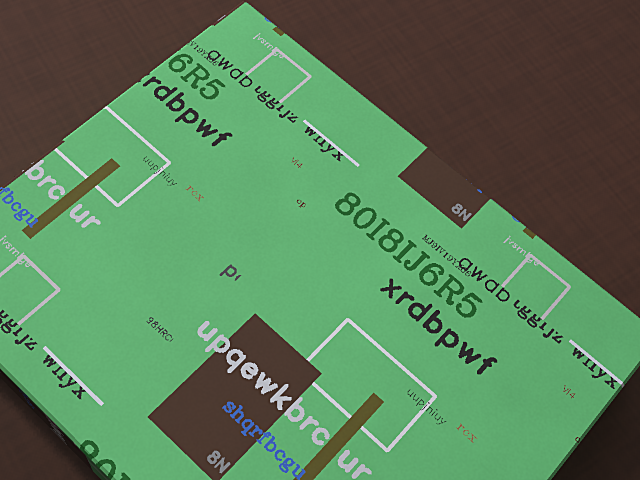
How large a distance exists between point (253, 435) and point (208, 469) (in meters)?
0.013

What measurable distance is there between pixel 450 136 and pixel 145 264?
10.8 centimetres

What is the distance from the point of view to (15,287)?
236mm

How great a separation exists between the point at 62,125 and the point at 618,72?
18.0cm

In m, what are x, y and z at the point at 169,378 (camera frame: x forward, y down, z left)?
(0.230, 0.034, 0.036)

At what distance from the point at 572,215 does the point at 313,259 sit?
8.9 centimetres

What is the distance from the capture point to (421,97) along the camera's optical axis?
30.1cm

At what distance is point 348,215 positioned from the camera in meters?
0.254

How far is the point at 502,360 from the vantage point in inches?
9.48

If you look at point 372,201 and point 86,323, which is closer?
point 86,323

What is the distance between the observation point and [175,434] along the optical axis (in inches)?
8.81

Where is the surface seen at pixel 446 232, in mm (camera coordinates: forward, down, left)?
(255, -2, -34)

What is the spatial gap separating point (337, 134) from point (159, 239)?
59mm

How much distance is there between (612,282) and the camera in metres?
0.279

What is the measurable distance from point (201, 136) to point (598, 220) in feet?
0.402

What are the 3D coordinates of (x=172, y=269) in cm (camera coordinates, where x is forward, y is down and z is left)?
(24.2, 0.8, 3.8)

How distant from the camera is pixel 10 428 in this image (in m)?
0.242

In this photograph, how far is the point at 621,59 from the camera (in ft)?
1.038

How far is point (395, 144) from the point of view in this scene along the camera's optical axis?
0.266 metres

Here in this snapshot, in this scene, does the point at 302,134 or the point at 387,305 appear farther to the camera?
the point at 302,134
